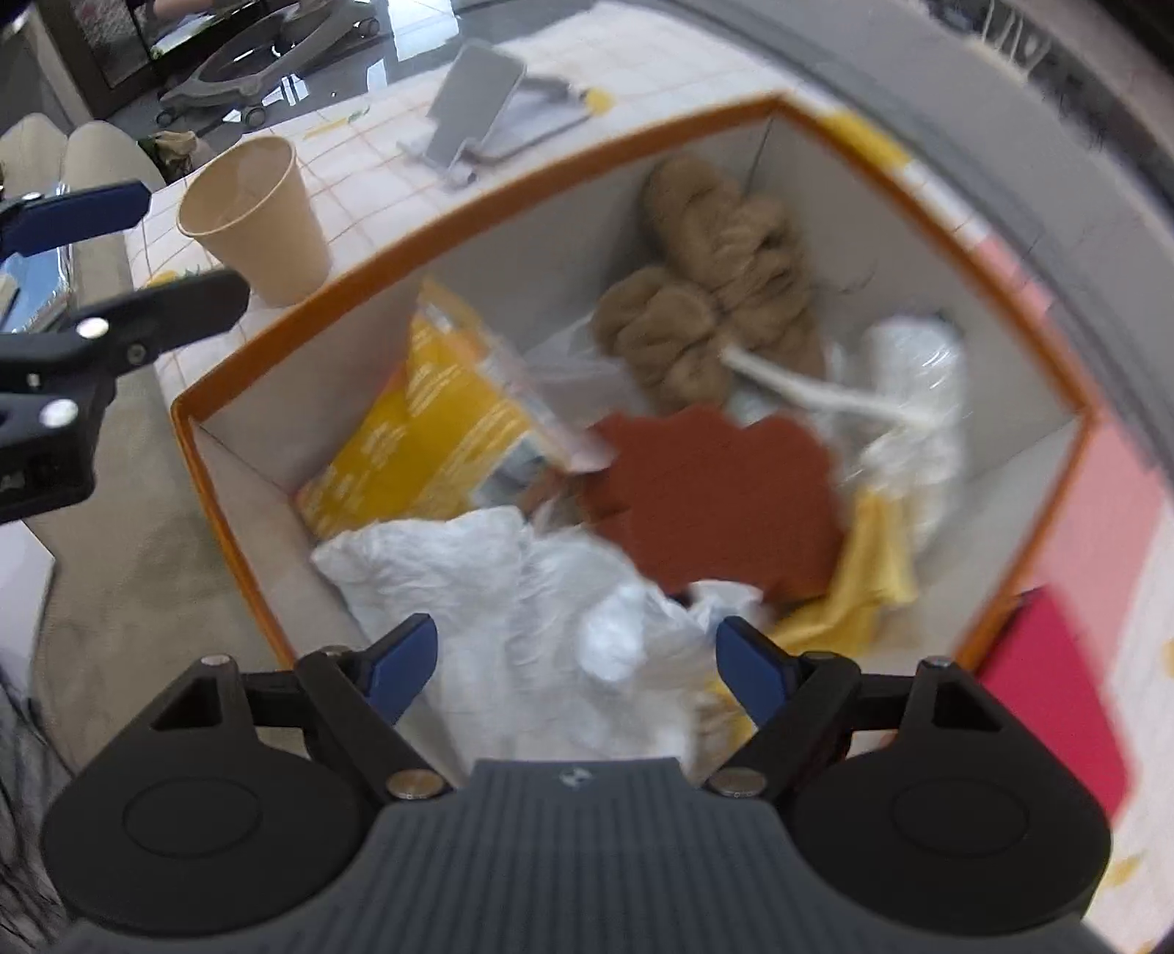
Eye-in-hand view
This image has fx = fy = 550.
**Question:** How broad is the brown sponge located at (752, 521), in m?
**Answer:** 0.061 metres.

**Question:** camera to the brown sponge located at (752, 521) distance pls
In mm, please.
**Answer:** 199 millimetres.

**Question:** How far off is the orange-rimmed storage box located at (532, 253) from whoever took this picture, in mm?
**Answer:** 195 millimetres.

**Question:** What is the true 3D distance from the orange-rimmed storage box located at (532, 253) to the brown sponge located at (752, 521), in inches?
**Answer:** 5.2 inches.

